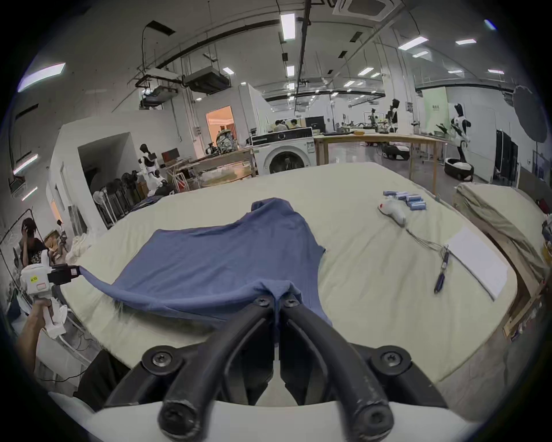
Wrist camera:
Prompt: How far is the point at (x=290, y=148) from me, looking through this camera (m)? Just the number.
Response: 1.43

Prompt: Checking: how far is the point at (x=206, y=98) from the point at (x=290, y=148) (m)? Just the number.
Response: 6.14

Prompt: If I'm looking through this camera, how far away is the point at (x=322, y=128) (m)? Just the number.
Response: 6.78

